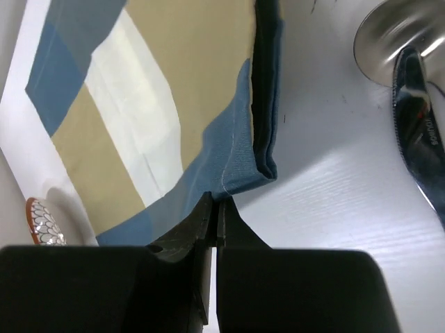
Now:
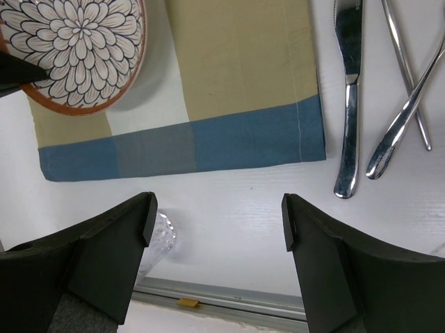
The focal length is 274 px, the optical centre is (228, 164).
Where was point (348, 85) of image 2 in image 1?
out of view
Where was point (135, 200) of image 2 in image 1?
on the gripper
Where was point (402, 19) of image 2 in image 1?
out of view
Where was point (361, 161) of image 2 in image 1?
out of view
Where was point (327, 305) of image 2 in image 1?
on the gripper
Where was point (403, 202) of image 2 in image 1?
out of view
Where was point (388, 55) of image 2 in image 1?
out of view
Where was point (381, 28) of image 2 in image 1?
out of view
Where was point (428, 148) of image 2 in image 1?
out of view
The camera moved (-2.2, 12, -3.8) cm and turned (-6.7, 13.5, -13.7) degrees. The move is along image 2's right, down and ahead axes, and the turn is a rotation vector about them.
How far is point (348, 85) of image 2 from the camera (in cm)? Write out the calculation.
In image 1: out of view, so can't triangulate
Depth ≈ 24.0 cm
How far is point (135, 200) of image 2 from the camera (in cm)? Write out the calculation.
In image 1: it moves with the camera, so can't triangulate
Depth ≈ 12.9 cm
